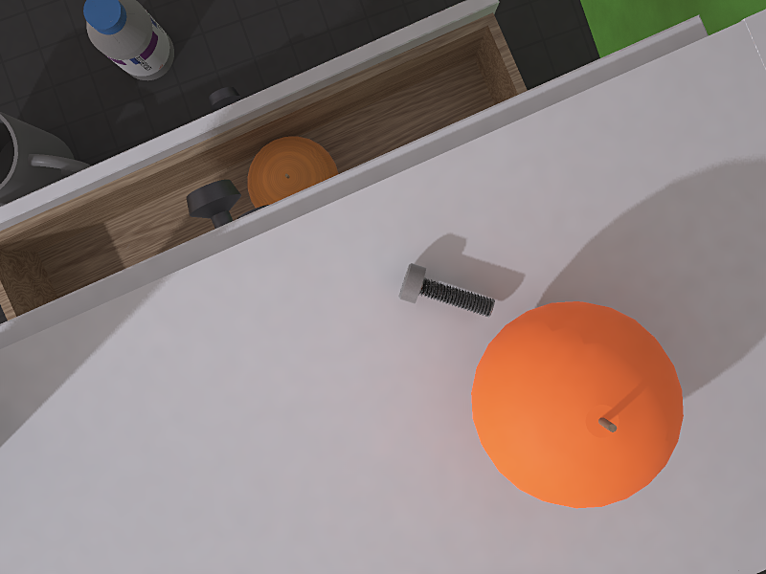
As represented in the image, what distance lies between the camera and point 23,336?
30.6 cm

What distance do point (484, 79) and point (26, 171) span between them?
407 mm

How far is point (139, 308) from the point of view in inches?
11.43

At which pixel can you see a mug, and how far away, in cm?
(31, 159), 58.4 cm

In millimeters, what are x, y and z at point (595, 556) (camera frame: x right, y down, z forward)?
(87, 111, 292)

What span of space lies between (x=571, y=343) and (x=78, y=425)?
19.9 cm

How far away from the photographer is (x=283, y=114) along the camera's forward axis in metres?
0.574

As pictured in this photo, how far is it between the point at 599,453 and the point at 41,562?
0.747 ft

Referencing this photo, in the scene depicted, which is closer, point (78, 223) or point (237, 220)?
point (237, 220)

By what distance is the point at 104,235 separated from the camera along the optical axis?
2.172ft

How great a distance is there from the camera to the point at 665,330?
0.953 feet

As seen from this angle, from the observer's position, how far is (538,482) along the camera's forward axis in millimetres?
235

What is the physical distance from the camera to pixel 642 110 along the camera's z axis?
0.289 meters

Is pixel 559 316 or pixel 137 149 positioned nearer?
pixel 559 316

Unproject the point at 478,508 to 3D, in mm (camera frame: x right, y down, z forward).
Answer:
(39, 91, 292)

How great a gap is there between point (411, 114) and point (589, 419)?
48.4 cm

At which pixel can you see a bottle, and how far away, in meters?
[129,37], 0.591 meters

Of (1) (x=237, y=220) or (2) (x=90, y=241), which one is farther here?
(2) (x=90, y=241)

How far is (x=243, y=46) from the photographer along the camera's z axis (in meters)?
0.676
